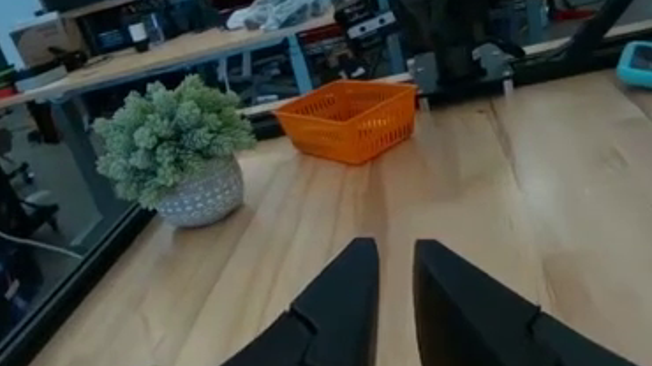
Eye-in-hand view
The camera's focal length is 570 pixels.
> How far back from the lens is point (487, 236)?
It's roughly 43.0 cm from the lens.
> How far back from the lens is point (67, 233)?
It's roughly 299.9 cm from the lens.
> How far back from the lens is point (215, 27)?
It's roughly 312.5 cm from the lens.
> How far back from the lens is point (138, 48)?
It's roughly 289.2 cm from the lens.
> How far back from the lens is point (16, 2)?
It's roughly 508.1 cm from the lens.
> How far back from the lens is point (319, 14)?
It's roughly 226.1 cm from the lens.
